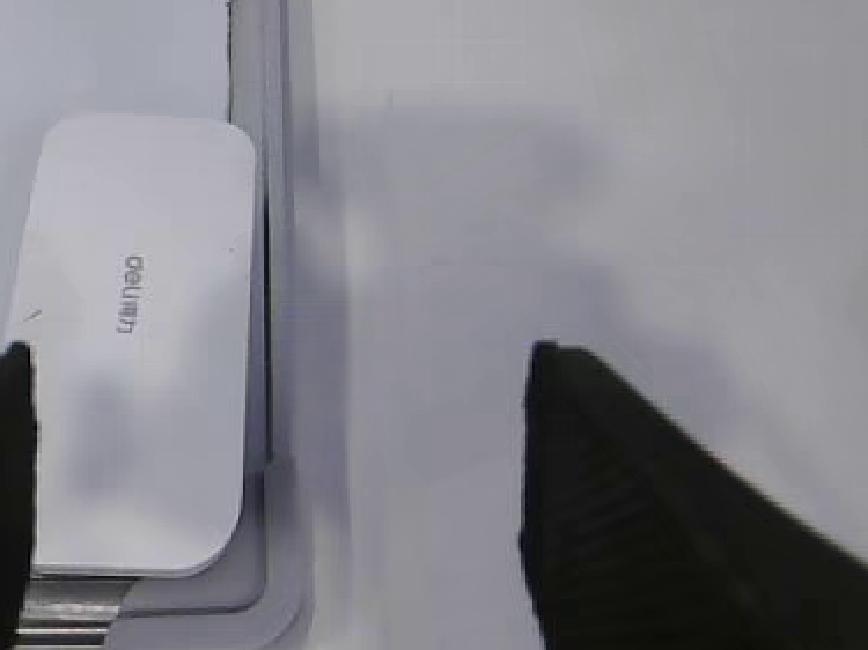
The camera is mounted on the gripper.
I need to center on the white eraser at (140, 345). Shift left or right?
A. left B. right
A
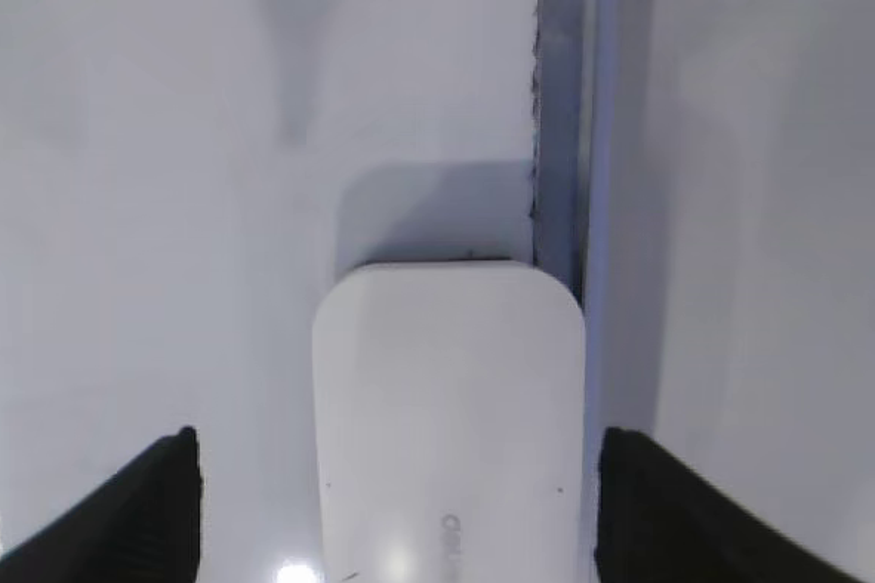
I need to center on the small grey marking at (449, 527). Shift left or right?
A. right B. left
A
